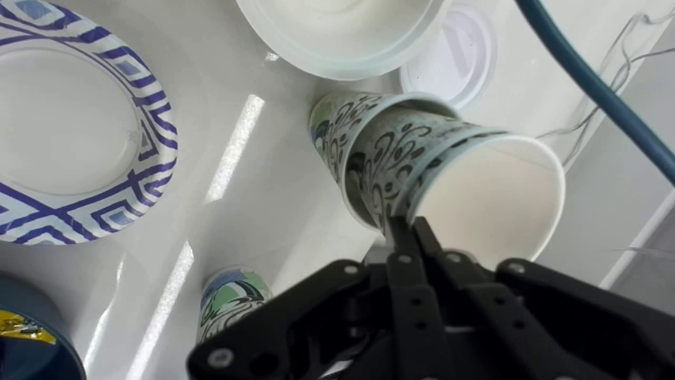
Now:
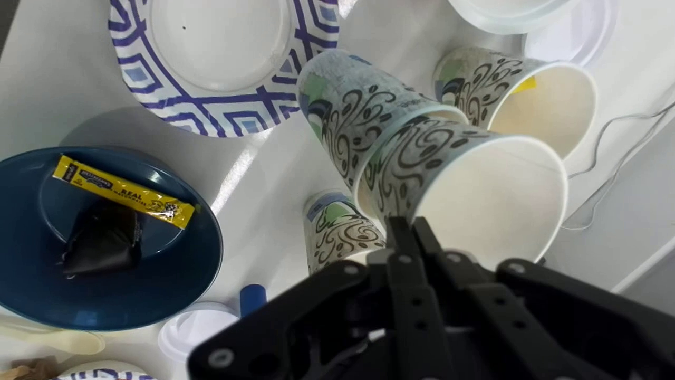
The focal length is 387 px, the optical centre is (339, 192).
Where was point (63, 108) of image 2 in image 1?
out of view
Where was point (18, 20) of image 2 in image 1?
out of view
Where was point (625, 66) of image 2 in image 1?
[527, 85]
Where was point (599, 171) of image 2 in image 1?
hidden
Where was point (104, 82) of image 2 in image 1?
out of view
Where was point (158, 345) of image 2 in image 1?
out of view
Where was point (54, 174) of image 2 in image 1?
out of view
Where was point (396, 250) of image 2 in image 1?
on the gripper
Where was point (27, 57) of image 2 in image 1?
out of view
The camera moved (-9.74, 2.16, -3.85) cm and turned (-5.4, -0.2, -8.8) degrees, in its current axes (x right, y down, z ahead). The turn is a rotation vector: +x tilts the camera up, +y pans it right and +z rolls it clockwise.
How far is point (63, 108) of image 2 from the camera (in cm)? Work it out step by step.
Same point in image 1: out of view, so can't triangulate
Depth by eye ≈ 29.7 cm
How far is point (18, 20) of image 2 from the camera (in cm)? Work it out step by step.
Same point in image 1: out of view, so can't triangulate
Depth by eye ≈ 26.1 cm
